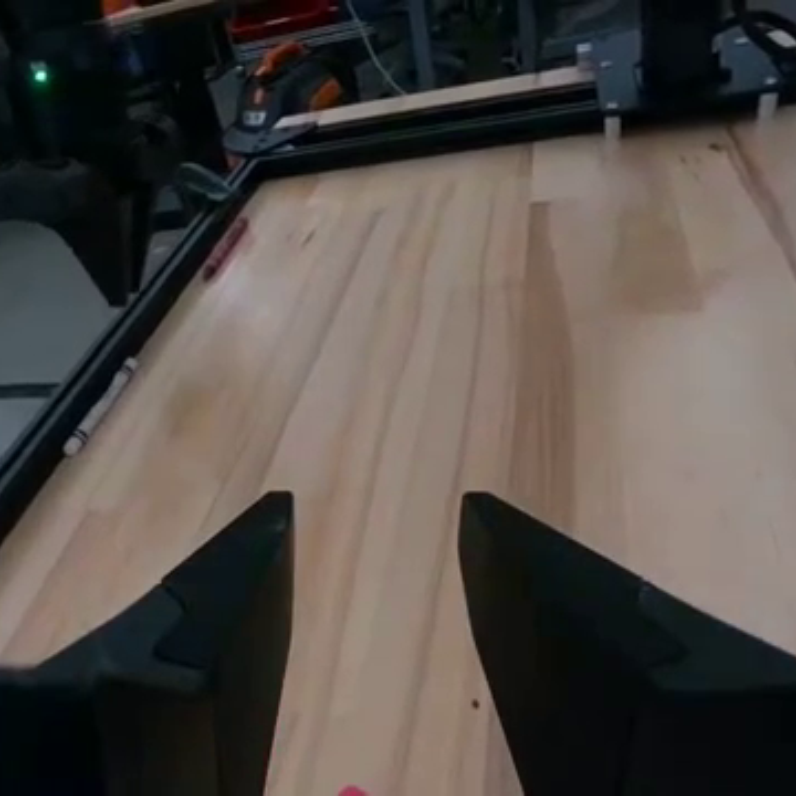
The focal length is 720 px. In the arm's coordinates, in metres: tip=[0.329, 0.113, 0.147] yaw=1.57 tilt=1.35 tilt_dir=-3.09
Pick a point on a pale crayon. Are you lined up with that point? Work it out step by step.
Pale crayon: pixel (102, 403)
Spot straight below the gripper: below the picture
Error right in the picture ≈ -0.179 m
Error up in the picture ≈ 0.281 m
Picture right, in the arm's axes = (cos(yaw), sin(yaw)) = (cos(1.57), sin(1.57)) = (0.001, 1.000)
Picture up, in the arm's axes = (-sin(yaw), cos(yaw)) = (-1.000, 0.001)
Move = error right * picture right + error up * picture up = -0.179 * (0.001, 1.000) + 0.281 * (-1.000, 0.001) = (-0.281, -0.179) m
Goal = tip + move = (0.329, 0.113) + (-0.281, -0.179) = (0.048, -0.066) m
Distance to move = sqrt((-0.281)^2 + (-0.179)^2) = 0.333 m
Lined up (within 0.02 m)? 0.333 >= 0.02, so no
